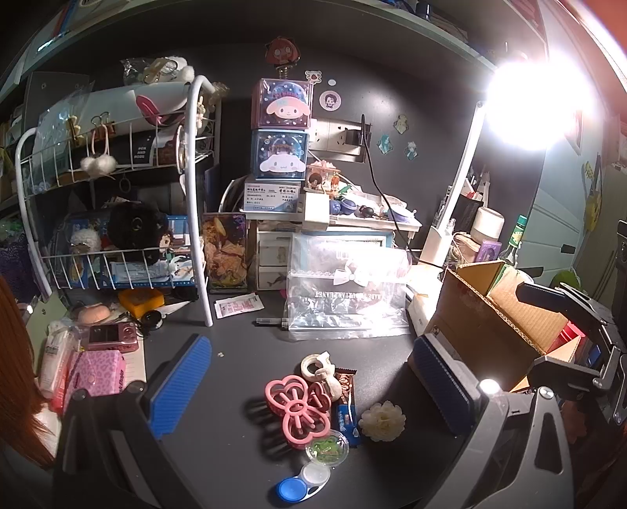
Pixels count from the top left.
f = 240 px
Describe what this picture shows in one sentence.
A cluttered dark desk holds a small pile of items, including a pink flower-shaped object, between gripper jaws, with a white wire rack, character boxes, a lit lamp and a brown box around it.
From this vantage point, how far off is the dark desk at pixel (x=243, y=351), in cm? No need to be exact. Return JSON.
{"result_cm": 33}
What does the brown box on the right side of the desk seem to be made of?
Cardboard
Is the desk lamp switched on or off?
The lamp is switched on and shining brightly.
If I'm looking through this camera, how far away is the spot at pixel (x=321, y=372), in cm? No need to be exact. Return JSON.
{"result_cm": 28}
